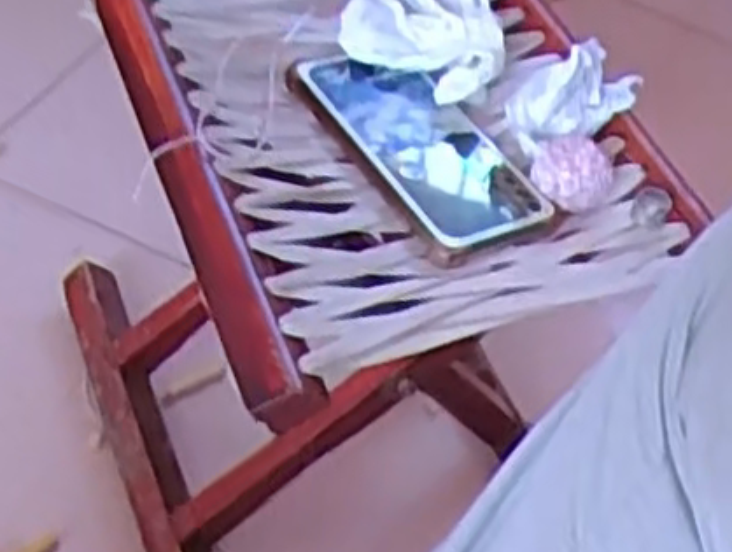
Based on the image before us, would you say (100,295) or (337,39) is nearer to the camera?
(337,39)

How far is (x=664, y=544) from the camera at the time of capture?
412 millimetres

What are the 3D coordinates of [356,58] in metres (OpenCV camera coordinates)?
(-0.005, -0.122, 0.674)

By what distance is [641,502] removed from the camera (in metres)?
0.42

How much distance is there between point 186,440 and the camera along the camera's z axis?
2.682 feet

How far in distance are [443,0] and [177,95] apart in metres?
0.19

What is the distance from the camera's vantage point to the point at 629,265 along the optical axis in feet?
1.88

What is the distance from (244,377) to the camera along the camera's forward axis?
20.02 inches

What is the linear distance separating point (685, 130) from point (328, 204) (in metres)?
0.99

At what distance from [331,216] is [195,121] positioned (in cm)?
8.2

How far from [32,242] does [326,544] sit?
1.112 feet

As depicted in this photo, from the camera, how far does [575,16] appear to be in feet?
4.17

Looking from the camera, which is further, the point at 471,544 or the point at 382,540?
the point at 382,540

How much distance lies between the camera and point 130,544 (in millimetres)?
766

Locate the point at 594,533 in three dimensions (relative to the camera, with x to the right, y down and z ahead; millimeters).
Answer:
(83, 94, 430)

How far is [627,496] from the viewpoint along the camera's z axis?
1.381 feet

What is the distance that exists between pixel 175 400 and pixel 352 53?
0.967 ft

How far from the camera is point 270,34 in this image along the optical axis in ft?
2.18

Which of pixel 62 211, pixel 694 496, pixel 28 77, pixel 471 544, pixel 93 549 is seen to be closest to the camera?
pixel 694 496

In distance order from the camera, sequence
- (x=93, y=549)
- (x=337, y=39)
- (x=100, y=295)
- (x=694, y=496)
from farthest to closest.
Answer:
1. (x=100, y=295)
2. (x=93, y=549)
3. (x=337, y=39)
4. (x=694, y=496)

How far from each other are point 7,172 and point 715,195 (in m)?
0.95

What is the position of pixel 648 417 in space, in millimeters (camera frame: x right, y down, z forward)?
(99, 50, 416)

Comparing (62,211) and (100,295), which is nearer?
(100,295)
